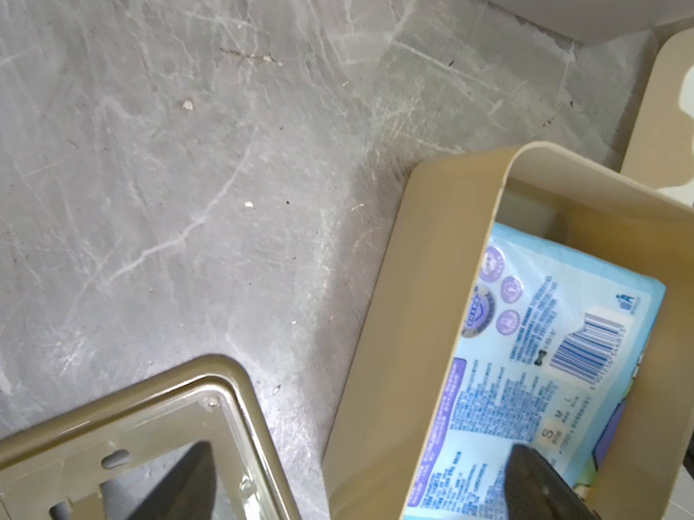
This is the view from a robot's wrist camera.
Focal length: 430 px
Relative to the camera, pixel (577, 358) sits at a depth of 7.6in.
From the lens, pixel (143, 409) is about 8.3in away.
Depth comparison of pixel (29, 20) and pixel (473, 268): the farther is pixel (29, 20).
